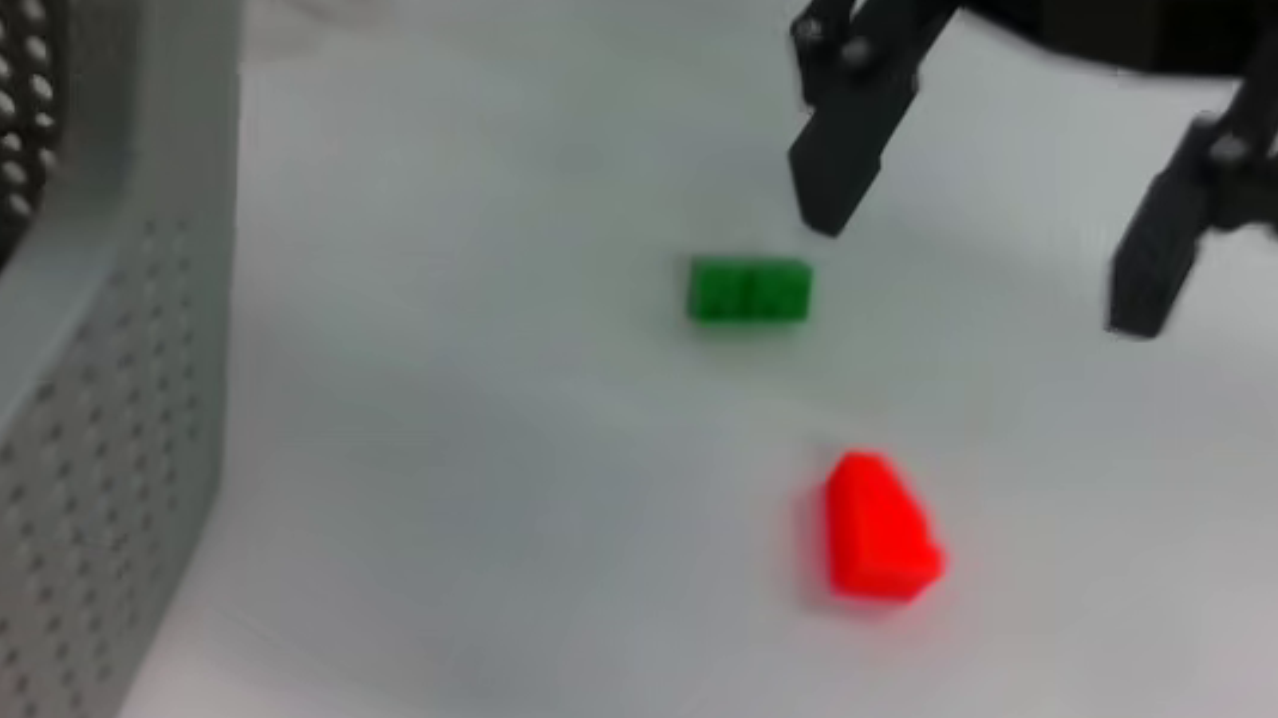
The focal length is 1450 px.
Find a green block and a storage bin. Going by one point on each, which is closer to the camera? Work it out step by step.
Green block: pixel (747, 288), depth: about 38.3 cm
Storage bin: pixel (32, 391), depth: about 16.4 cm
Comparison: 16.4 < 38.3
Answer: storage bin
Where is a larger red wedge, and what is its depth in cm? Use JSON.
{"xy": [877, 525], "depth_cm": 34.0}
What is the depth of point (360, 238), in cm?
38.1
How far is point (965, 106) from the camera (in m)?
0.453
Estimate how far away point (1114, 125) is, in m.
0.459
